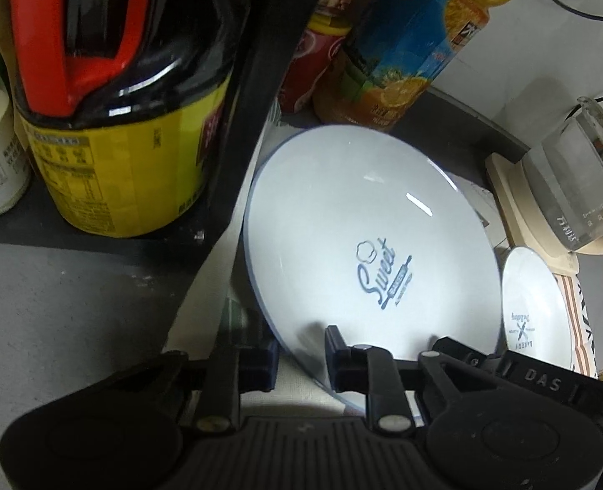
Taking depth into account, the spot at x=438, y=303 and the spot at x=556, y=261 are 25.9 cm apart.
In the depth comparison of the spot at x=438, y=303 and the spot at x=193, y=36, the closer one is the spot at x=193, y=36.
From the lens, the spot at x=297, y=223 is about 18.8 cm away.
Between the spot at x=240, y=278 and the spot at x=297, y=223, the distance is 4.8 cm.
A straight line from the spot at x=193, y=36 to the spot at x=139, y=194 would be 6.8 cm long.
